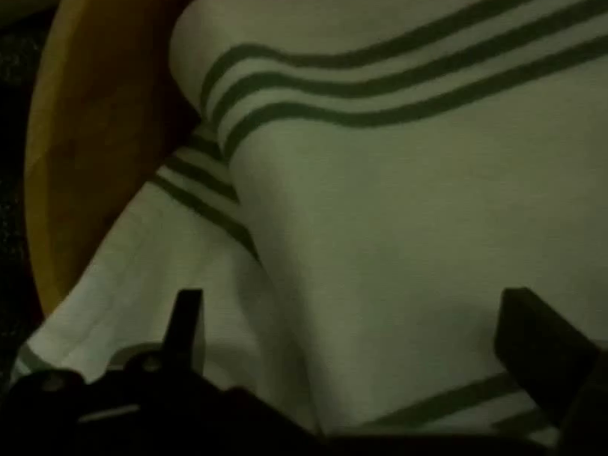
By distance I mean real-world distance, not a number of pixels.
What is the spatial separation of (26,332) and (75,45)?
12.4cm

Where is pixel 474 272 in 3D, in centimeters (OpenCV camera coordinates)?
(4.9, 1.3, 16.6)

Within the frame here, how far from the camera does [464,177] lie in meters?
0.17

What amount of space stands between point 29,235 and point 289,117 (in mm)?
88

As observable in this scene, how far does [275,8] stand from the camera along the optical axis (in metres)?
0.18

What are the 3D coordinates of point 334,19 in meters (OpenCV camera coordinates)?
(0.009, -0.067, 0.181)

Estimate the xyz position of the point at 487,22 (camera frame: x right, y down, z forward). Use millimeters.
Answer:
(56, -63, 176)

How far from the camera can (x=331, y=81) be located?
17.5cm

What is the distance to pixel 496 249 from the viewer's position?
0.554 ft

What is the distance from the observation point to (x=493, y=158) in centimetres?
17.5

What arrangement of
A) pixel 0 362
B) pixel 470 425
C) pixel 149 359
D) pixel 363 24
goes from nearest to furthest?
pixel 149 359, pixel 470 425, pixel 363 24, pixel 0 362

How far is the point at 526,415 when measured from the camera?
0.15 meters

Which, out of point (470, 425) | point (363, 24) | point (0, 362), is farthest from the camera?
point (0, 362)

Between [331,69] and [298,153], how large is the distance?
0.03m

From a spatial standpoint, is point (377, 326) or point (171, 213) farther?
point (171, 213)

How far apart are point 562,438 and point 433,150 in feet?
0.34

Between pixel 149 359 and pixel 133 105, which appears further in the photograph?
pixel 133 105

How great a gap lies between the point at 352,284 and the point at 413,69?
7.2cm

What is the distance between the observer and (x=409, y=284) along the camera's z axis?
0.16 meters

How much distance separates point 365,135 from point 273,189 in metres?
0.04

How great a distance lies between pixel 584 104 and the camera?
0.17 m

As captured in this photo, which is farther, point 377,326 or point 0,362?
point 0,362

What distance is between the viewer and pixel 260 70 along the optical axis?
0.17 meters
